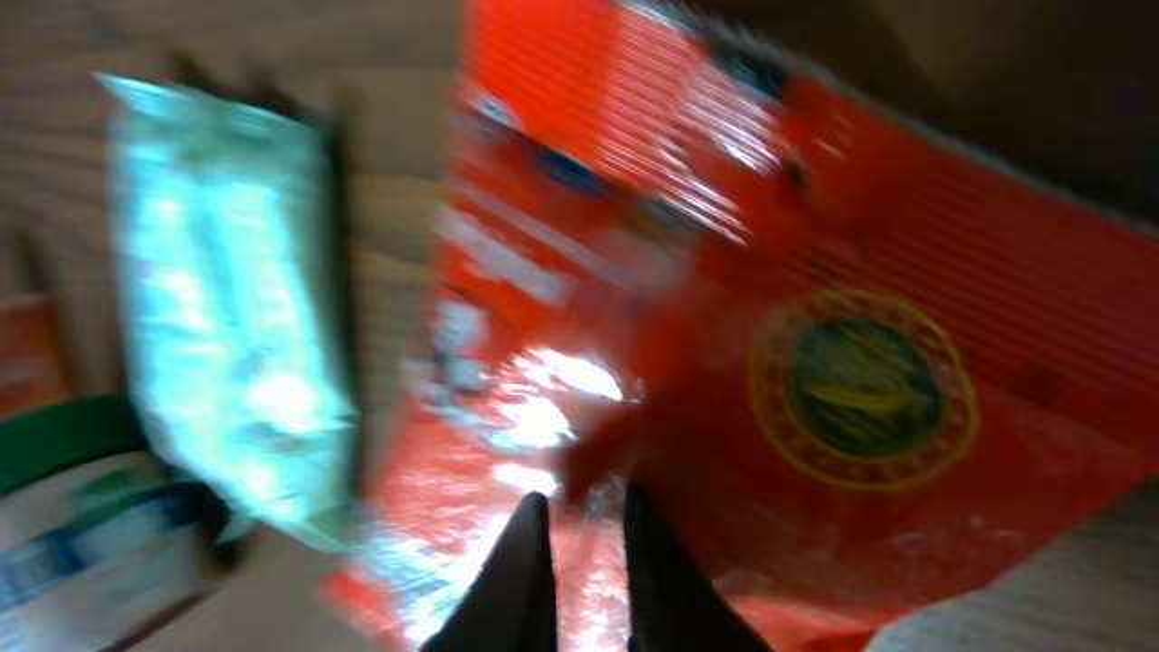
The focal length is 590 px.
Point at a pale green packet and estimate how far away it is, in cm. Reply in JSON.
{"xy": [223, 225], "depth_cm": 14.6}
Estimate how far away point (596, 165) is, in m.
0.088
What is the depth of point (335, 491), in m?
0.170
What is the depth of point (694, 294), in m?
0.084
